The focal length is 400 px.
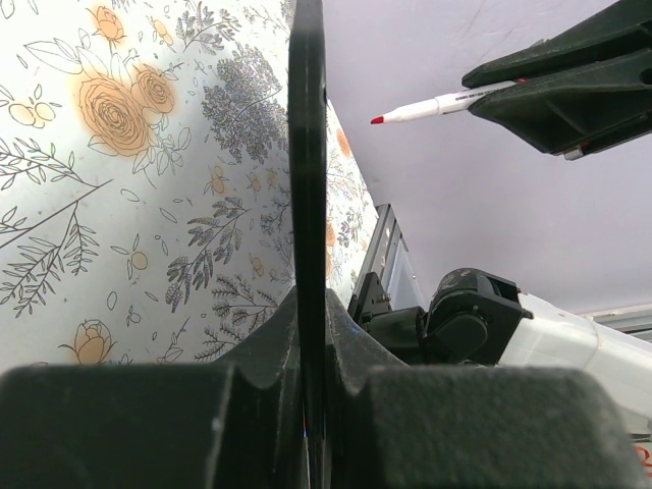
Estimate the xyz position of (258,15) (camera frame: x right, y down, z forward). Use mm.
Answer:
(-60, -233, 398)

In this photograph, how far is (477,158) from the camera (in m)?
0.58

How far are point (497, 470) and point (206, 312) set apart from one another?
21.2cm

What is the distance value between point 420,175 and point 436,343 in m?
0.33

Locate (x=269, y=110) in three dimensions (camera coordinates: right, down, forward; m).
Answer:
(-0.044, -0.125, 0.363)

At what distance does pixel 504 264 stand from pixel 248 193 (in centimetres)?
52.9

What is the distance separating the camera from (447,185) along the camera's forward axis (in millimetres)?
615

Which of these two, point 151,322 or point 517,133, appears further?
point 517,133

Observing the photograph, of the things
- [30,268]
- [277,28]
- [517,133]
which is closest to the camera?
[30,268]

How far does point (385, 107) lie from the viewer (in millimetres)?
570

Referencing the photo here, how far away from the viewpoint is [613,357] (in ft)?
1.02

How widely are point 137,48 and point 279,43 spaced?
9.19 inches

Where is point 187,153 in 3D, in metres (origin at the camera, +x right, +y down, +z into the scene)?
(-0.080, -0.059, 0.247)

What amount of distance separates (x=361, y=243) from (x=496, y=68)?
305mm

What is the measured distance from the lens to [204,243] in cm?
23.9

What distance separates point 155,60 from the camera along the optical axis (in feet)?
0.79

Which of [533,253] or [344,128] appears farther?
[533,253]

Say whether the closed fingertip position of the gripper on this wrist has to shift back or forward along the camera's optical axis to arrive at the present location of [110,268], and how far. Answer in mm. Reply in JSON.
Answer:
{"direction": "forward", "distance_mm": 30}

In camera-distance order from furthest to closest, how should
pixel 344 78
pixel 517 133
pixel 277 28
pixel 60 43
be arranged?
pixel 344 78 → pixel 277 28 → pixel 517 133 → pixel 60 43

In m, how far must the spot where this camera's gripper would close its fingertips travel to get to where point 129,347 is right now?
0.09

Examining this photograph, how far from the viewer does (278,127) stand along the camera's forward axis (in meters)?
0.37

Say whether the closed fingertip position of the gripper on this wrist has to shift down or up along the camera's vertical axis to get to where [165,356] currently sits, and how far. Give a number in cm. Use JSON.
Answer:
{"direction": "down", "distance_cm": 3.5}

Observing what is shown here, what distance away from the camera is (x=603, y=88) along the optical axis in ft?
0.65

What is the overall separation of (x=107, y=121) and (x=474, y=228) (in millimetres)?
575

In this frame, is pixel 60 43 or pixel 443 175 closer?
pixel 60 43

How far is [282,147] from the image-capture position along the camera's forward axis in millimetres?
369

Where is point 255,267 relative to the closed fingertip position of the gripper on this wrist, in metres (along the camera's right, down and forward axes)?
(-0.043, -0.005, 0.131)
